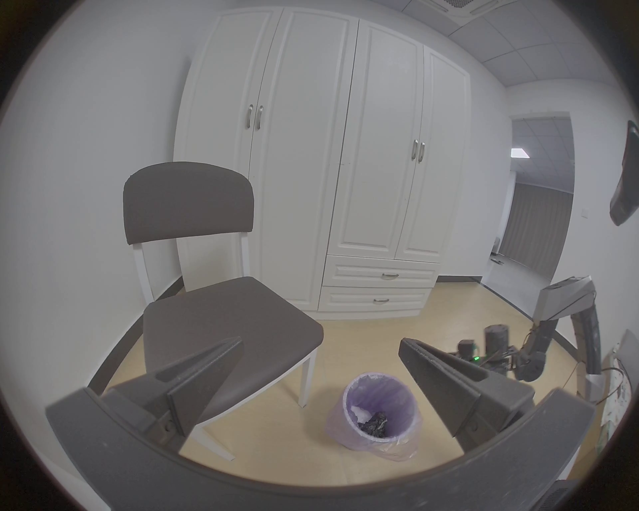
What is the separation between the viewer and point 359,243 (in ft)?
2.897

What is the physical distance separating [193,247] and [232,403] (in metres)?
0.797

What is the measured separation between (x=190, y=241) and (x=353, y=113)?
39.12 inches

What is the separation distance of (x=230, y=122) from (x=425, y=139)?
3.144ft

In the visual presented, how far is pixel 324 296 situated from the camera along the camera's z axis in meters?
0.980

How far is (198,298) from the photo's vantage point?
1.380 feet

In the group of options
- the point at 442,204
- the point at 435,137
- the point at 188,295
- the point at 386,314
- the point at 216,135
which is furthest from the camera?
the point at 386,314

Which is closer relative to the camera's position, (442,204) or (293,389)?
(293,389)

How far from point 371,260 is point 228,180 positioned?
30.21 inches

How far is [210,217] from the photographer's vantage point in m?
0.441

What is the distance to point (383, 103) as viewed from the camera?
0.626 m

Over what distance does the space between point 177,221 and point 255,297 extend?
30.4 cm

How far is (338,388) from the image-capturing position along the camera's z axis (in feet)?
2.079

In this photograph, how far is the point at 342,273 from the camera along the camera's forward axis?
93.1 cm

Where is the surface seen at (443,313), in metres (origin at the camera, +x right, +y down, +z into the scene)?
(1.050, 0.483, 1.220)

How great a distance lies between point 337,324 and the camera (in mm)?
1036

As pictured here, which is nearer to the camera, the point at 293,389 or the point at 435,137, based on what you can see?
the point at 293,389

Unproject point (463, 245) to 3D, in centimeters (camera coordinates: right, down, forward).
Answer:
(171.4, -13.8, 167.5)

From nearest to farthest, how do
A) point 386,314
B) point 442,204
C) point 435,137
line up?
1. point 435,137
2. point 442,204
3. point 386,314

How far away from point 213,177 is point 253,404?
80.3 centimetres

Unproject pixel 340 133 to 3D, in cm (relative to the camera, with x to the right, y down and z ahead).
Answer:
(9.7, -55.2, 67.0)

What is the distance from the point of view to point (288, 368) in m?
0.303

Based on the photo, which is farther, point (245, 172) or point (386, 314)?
point (386, 314)
